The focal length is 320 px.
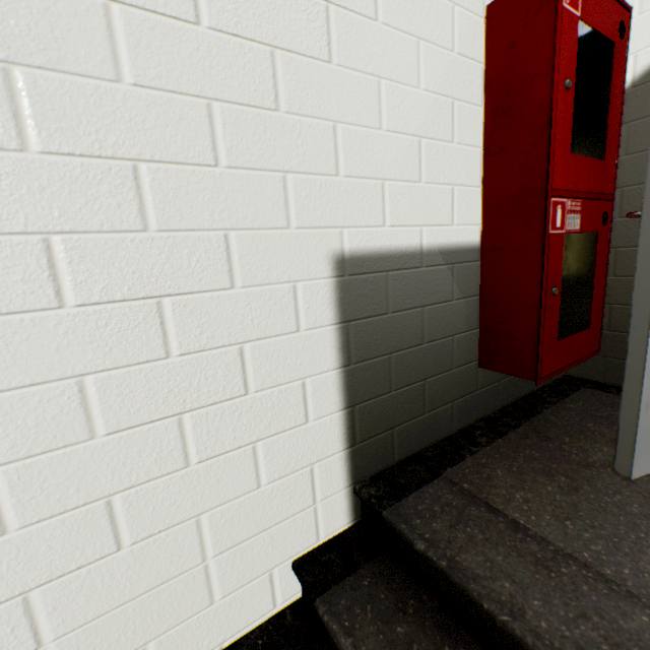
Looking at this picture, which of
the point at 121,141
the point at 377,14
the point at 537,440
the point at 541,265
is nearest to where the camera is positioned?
the point at 121,141

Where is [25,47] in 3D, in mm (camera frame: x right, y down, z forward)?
(-614, -570, 667)

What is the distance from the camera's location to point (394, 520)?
1.13 metres

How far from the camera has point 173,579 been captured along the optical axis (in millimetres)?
974

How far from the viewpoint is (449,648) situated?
35.4 inches

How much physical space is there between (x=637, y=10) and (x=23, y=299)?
9.60 ft

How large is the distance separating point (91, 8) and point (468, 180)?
1371 millimetres

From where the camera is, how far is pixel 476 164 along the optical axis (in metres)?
1.47

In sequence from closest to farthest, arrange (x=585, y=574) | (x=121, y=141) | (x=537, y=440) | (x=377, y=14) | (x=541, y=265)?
(x=121, y=141), (x=585, y=574), (x=377, y=14), (x=541, y=265), (x=537, y=440)

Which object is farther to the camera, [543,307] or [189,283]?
[543,307]

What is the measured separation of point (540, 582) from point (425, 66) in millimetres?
1731

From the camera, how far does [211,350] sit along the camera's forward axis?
95cm

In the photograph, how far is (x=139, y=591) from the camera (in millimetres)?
927

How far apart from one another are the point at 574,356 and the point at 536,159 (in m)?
0.96

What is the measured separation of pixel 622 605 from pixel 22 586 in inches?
58.0

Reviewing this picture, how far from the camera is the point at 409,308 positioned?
53.5 inches

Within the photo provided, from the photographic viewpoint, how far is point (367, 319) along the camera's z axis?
124cm

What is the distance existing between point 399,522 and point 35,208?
1.35 meters

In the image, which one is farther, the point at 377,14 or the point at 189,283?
the point at 377,14

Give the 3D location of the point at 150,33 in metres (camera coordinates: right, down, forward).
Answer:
(-0.42, -0.70, 0.77)

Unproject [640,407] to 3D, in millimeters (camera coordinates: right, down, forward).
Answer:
(1127, 296, 1161)

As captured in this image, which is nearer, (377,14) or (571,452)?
(377,14)

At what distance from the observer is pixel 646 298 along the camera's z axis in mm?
1101
